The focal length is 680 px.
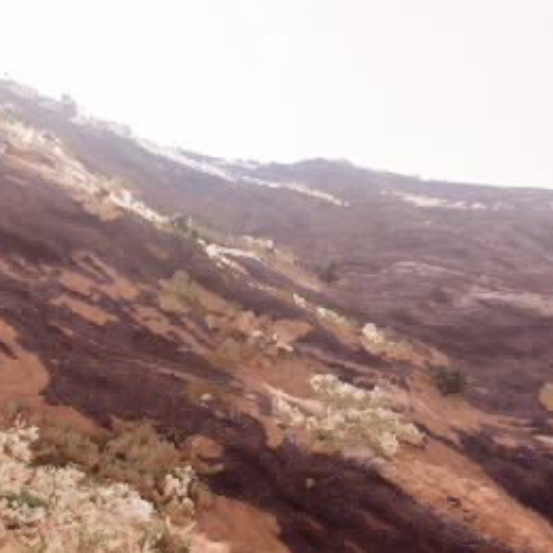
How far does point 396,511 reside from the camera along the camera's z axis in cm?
726

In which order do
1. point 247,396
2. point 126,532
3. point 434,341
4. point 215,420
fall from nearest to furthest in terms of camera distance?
point 126,532 < point 215,420 < point 247,396 < point 434,341

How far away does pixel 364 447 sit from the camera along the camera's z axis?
8408mm

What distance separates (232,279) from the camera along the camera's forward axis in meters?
13.7

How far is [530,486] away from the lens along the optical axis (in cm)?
997

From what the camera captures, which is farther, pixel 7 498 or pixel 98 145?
pixel 98 145

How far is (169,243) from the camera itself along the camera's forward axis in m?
13.6

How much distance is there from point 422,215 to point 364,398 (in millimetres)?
20683

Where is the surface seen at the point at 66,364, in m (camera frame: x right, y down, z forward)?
(-2.67, 1.14, 8.41)

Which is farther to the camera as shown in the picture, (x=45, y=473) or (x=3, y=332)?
(x=3, y=332)

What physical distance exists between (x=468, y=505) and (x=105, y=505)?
4689mm

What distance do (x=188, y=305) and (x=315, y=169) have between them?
26985 millimetres

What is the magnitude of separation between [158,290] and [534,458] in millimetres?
6677

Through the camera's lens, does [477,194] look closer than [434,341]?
No

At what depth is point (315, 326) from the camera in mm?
13423

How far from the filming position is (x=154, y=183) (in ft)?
81.2

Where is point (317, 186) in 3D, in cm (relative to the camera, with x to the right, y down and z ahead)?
(192, -420, 3417)

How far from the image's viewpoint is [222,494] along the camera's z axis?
23.1 ft

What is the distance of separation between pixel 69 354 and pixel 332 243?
1677 cm

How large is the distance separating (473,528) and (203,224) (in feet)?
55.3

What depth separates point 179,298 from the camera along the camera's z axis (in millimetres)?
11630

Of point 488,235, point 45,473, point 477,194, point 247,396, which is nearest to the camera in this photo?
point 45,473

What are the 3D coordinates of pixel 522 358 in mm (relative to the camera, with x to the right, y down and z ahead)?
(5409, 1895, 15279)
